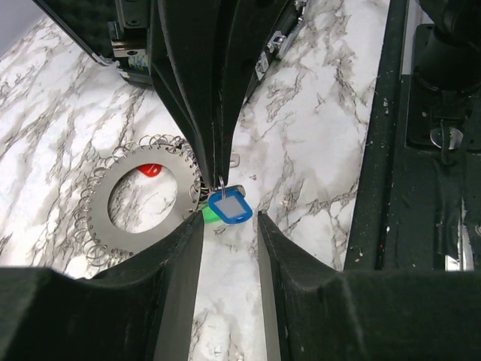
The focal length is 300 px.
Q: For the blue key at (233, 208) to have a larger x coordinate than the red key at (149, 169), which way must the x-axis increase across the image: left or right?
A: Right.
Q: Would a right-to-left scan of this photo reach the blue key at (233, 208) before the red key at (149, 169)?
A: Yes.
